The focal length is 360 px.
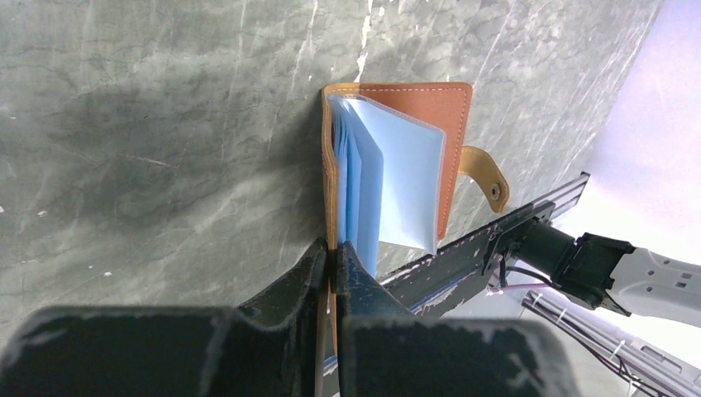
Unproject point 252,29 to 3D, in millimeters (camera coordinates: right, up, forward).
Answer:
(-39, 68, 141)

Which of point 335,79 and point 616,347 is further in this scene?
point 616,347

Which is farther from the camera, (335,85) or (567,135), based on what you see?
(567,135)

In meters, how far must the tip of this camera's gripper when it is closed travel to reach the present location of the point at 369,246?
0.015

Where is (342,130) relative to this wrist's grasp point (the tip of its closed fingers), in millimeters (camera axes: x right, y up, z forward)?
(3, 47, 1)

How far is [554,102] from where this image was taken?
0.396 meters

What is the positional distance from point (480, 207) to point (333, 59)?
271 millimetres

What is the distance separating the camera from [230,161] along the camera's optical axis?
0.161m

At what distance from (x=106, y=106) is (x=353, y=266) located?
0.099 meters

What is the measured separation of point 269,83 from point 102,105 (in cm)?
6.4

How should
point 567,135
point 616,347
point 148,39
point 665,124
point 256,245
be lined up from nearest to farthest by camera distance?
point 148,39 < point 256,245 < point 567,135 < point 665,124 < point 616,347

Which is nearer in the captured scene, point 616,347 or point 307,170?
point 307,170

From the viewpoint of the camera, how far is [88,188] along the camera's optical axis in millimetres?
127

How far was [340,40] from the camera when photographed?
172mm

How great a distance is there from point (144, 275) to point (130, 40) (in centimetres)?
9.7

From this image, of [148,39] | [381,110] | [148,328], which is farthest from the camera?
[381,110]

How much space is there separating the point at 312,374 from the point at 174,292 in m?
0.119

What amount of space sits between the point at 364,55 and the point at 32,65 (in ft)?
0.441

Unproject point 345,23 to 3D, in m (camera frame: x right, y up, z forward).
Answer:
(-0.002, 0.084, 0.169)

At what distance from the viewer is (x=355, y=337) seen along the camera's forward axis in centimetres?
3.3

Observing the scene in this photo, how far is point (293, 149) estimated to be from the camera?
182 mm

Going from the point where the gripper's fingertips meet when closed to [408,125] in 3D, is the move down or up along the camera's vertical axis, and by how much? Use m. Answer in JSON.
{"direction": "up", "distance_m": 0.052}

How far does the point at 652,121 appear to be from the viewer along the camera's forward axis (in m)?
0.603

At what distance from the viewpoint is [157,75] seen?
0.126m

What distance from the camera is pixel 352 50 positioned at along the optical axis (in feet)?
0.587

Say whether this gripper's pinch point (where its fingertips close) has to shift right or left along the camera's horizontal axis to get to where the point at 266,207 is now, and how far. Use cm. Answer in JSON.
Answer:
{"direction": "left", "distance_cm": 3.7}

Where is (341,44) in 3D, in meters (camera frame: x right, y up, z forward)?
(-0.004, 0.076, 0.173)
